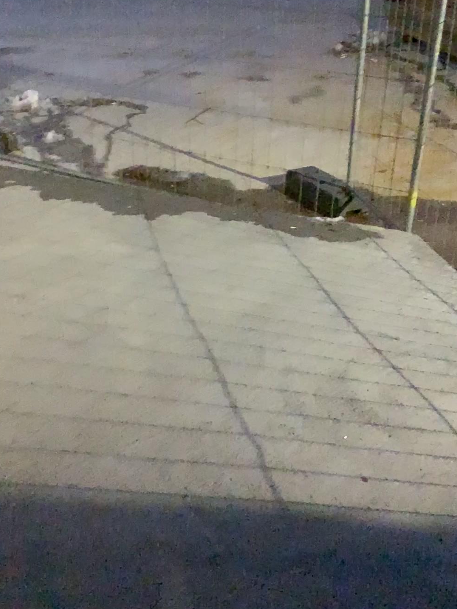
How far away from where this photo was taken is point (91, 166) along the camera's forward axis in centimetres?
488

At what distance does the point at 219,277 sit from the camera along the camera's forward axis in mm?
3430

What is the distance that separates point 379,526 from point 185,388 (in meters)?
0.87

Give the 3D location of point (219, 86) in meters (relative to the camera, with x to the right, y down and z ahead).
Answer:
(-0.05, -1.26, 4.17)

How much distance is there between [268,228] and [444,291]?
1.11m

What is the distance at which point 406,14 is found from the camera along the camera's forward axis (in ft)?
11.9

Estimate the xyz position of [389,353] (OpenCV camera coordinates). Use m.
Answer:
(0.61, 0.18, 2.80)

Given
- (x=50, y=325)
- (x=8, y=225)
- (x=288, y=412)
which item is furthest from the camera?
(x=8, y=225)

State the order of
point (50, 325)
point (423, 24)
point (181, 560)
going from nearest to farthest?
point (181, 560), point (50, 325), point (423, 24)

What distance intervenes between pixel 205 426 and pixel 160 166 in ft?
8.52

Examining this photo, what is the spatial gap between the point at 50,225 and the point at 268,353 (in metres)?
1.83

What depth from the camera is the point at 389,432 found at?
7.70 feet

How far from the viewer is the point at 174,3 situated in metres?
4.03

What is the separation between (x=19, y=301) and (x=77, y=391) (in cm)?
82

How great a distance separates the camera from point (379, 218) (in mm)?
4120

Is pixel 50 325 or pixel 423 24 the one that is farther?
pixel 423 24

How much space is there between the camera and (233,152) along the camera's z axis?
14.1ft

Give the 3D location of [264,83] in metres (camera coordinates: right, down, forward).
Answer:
(0.20, -1.24, 4.04)

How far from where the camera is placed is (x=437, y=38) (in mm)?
3451

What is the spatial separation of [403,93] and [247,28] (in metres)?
0.93

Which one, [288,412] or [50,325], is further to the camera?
[50,325]

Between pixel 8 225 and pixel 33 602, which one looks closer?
pixel 33 602

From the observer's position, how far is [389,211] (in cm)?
411
